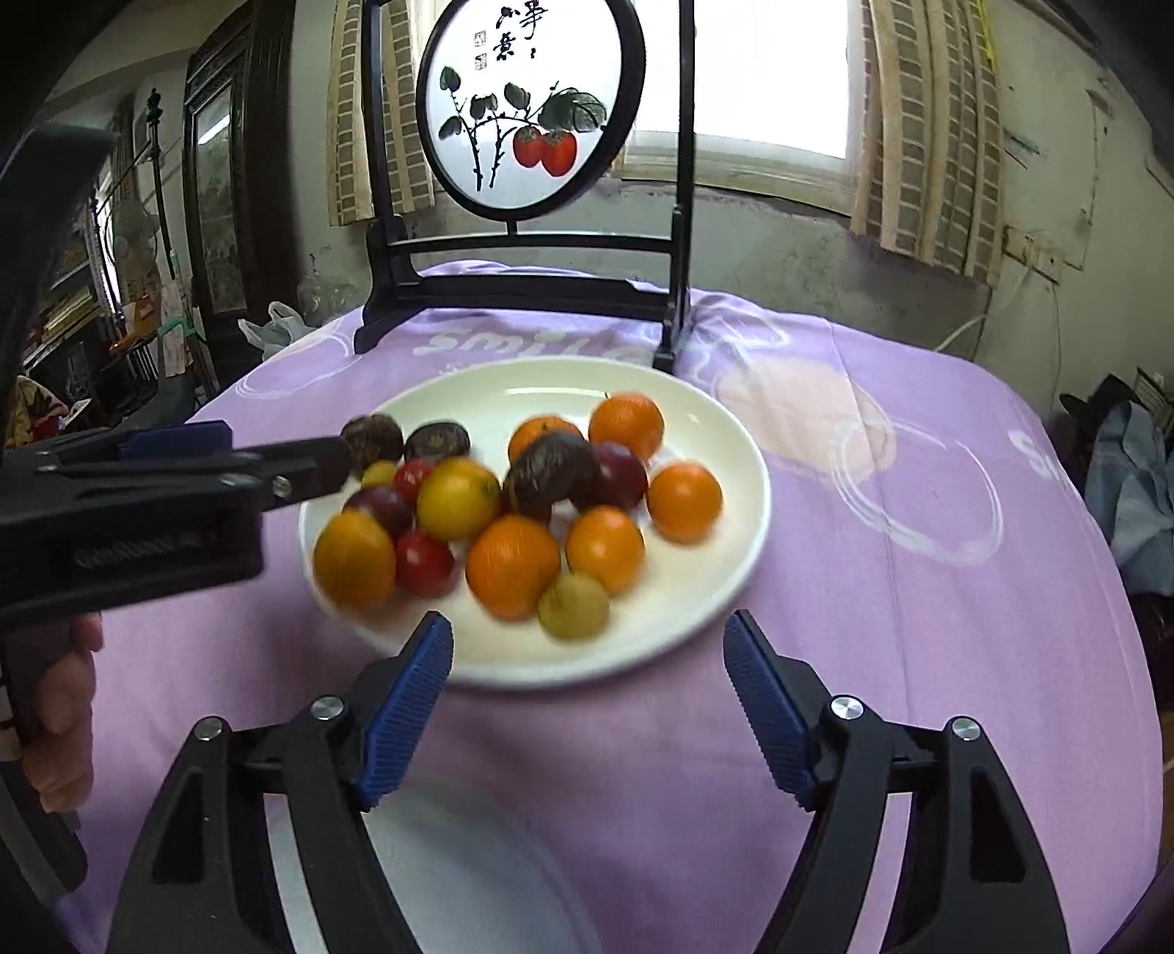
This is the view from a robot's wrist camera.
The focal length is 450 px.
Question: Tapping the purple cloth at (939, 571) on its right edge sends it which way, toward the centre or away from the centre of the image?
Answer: Toward the centre

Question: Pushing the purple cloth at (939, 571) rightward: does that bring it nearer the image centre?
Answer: No

